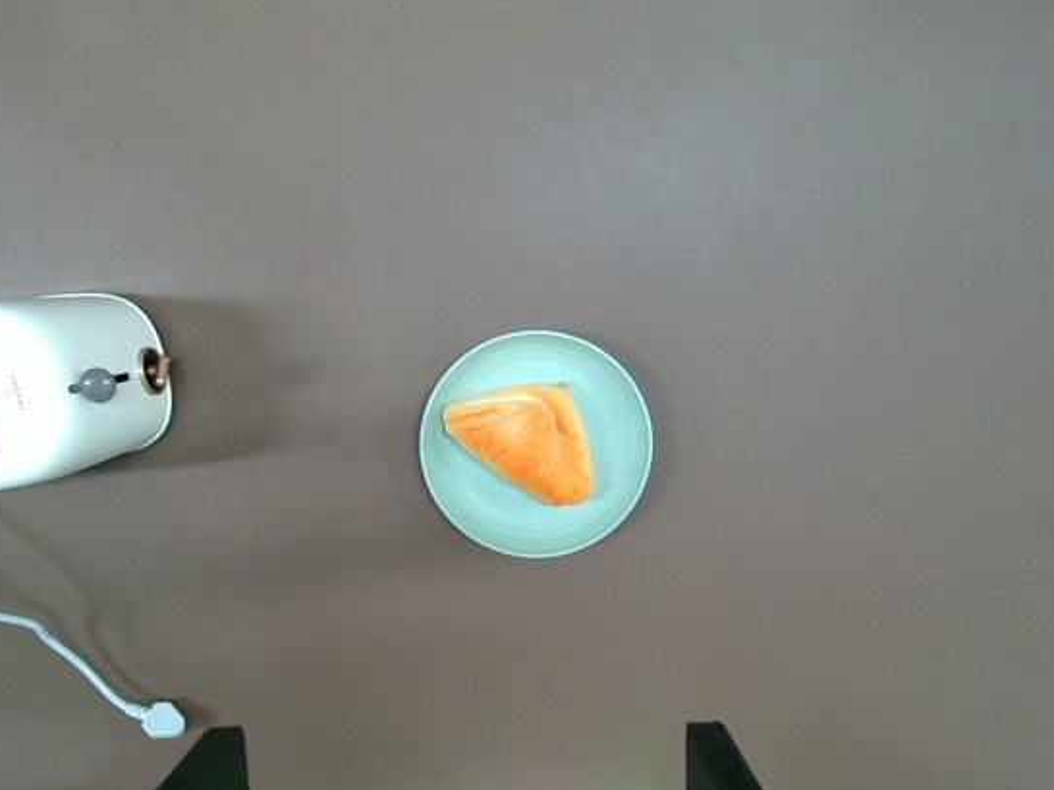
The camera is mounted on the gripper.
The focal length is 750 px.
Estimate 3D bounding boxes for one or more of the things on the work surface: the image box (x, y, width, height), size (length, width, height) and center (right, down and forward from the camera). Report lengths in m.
light green plate: [419, 330, 233, 228]; [0.196, 0.194, 0.018]; [0.008, 0.044, 0.651] m

